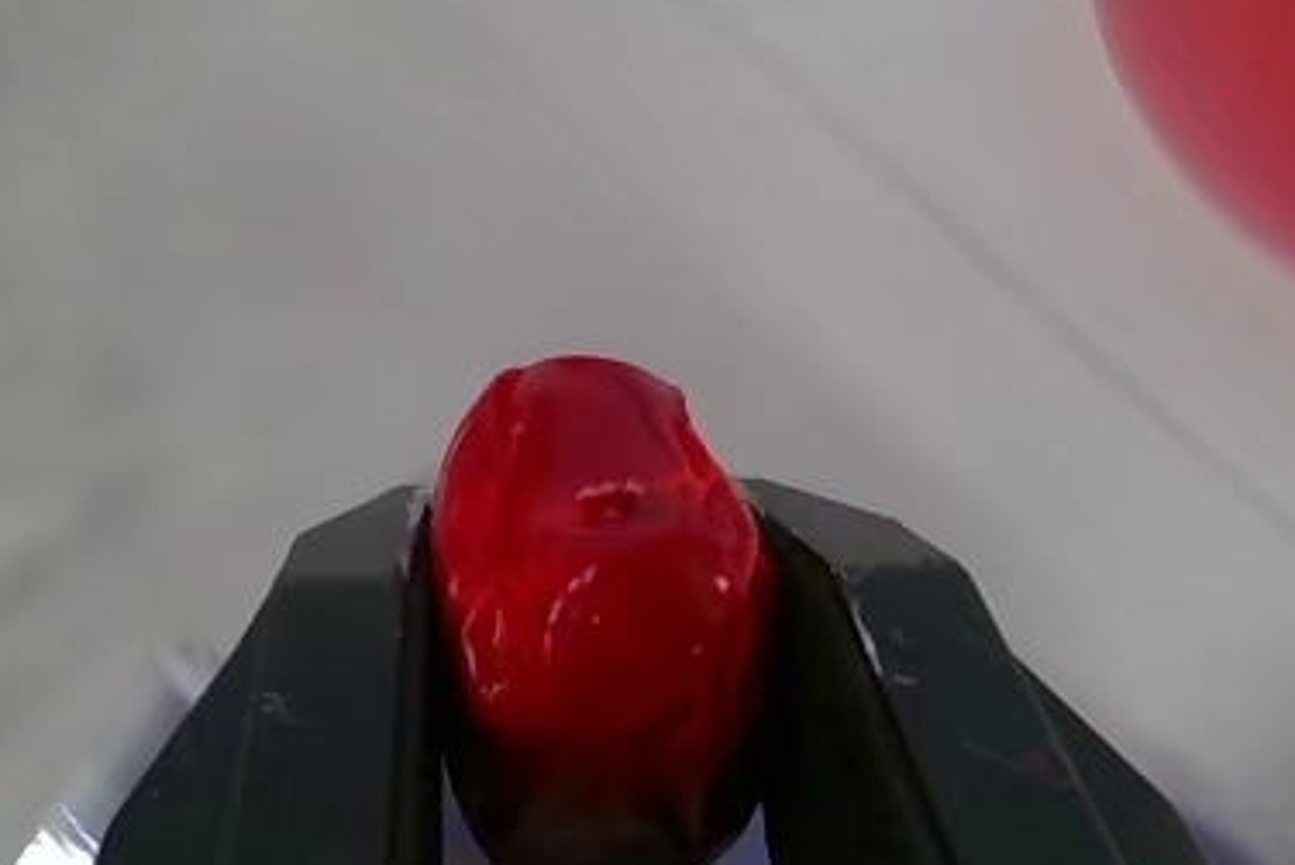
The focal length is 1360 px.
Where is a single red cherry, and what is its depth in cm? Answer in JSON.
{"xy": [597, 553], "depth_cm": 7.3}
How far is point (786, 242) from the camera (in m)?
0.290
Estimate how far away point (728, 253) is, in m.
0.286
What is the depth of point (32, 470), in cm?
23.5
